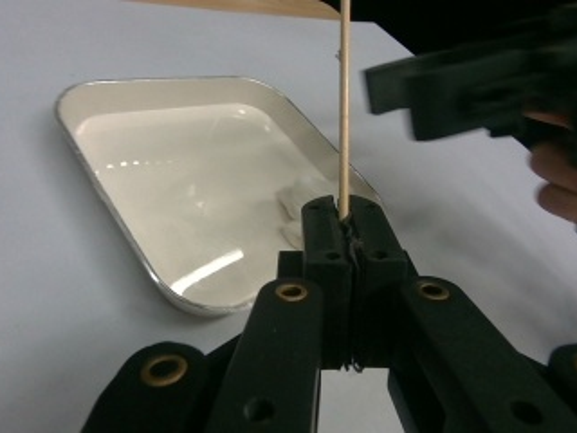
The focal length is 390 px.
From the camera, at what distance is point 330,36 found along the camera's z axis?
17.71 inches

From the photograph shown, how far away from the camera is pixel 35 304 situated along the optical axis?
0.149 meters

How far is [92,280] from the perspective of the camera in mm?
163

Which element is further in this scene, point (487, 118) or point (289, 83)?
point (289, 83)

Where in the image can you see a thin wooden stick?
[343, 109]

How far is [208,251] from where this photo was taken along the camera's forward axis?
0.632 feet

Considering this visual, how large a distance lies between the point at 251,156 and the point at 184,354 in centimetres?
20.1

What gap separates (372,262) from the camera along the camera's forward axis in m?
0.078

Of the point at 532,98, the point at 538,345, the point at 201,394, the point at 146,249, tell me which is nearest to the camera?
the point at 201,394

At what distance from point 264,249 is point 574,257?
0.300m

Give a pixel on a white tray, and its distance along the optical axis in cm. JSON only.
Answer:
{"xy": [164, 210], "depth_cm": 19.9}

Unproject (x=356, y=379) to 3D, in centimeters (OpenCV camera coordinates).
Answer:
(3.1, 7.5, 17.9)

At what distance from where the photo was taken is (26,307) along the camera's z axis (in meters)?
0.147

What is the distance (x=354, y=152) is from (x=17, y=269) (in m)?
0.231

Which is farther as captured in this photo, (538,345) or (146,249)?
(538,345)

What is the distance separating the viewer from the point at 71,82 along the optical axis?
0.774 feet

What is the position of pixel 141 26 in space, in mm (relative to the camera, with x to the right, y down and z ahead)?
(-115, -149, 308)

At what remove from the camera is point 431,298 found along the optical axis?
0.070 metres

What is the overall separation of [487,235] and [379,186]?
9.9cm
